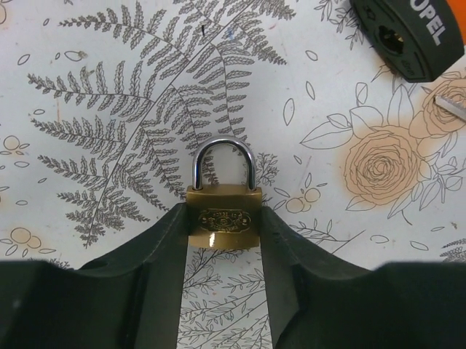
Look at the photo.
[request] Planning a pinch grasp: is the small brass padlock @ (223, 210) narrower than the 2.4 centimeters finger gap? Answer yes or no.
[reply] No
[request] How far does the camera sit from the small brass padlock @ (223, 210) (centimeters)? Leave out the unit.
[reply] 13.8
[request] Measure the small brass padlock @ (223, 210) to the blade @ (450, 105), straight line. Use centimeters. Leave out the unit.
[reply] 11.8
